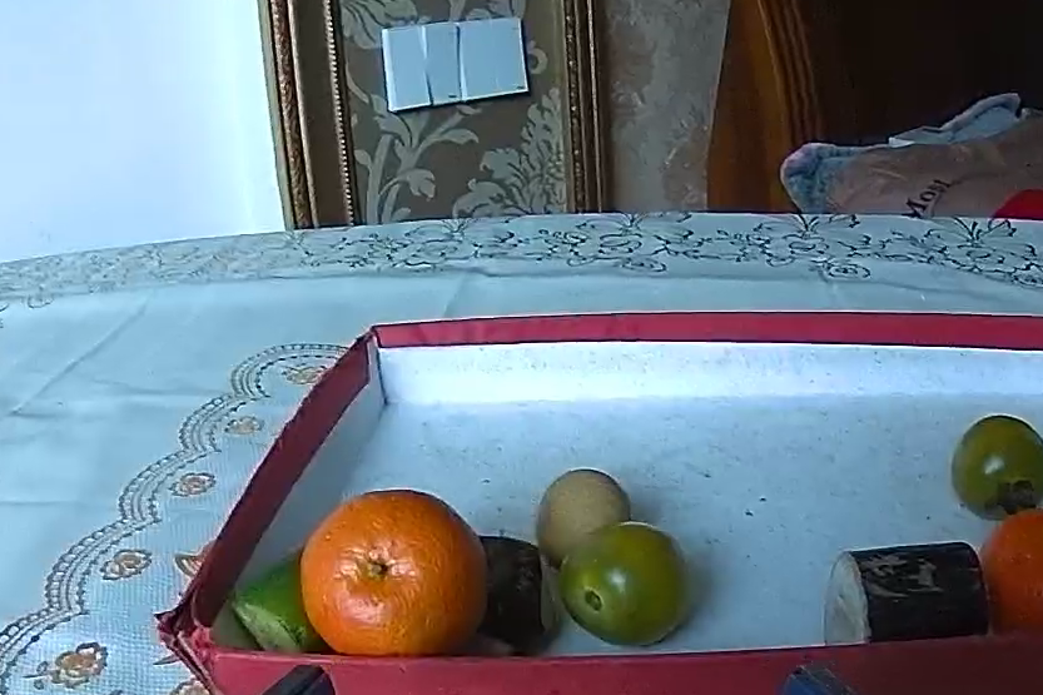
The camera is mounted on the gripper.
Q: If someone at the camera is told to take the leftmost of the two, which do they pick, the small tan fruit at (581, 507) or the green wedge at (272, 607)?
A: the green wedge
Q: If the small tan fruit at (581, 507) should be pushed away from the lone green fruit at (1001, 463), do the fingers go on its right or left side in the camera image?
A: right
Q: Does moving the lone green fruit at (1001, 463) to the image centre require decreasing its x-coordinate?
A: yes
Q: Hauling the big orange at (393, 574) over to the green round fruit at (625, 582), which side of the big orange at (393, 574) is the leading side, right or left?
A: right
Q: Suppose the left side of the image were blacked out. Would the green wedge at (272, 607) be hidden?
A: yes
